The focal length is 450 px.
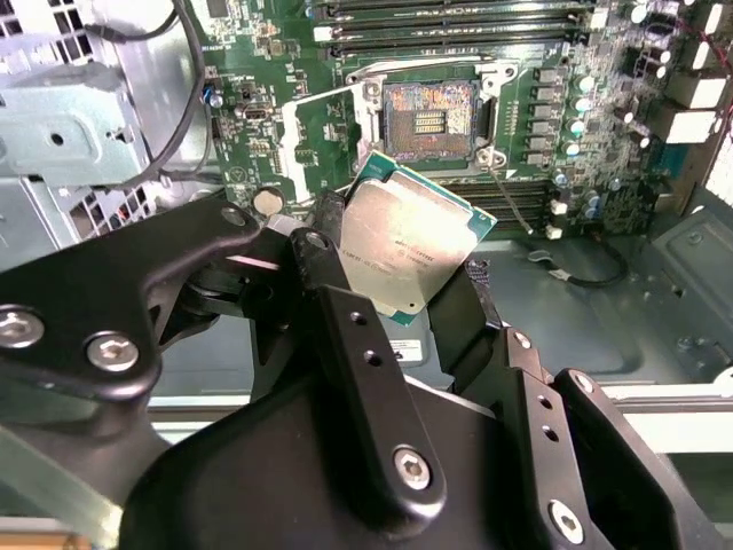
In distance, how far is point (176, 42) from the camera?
27.9 cm

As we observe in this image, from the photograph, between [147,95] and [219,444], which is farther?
[147,95]

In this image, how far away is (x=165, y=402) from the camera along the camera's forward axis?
22.8 cm

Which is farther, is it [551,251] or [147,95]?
[551,251]

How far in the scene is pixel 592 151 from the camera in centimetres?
29.9

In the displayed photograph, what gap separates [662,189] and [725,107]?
0.190 feet

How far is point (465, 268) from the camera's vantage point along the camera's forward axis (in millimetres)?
148

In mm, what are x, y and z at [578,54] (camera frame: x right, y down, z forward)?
(126, -128, 264)

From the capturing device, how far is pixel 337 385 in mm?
74

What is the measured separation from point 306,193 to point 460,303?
155 millimetres

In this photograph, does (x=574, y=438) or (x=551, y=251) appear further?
(x=551, y=251)

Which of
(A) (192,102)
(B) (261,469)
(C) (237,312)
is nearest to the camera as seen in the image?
(B) (261,469)

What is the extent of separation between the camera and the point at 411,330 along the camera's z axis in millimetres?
270

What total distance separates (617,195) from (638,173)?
0.019 meters

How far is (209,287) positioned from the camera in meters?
0.104

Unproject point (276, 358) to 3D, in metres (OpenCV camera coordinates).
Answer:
(-0.019, 0.019, 0.100)

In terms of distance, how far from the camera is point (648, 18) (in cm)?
25.1

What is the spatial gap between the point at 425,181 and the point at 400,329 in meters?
0.145

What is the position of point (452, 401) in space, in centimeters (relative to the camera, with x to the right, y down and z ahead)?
(1.8, 2.6, 9.1)

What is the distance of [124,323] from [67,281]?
1.2 centimetres

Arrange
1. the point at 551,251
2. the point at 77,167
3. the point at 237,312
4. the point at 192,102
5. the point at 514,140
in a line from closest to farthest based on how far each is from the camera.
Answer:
the point at 237,312 → the point at 77,167 → the point at 192,102 → the point at 514,140 → the point at 551,251

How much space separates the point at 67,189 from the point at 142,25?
111mm

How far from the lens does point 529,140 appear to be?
0.954 ft
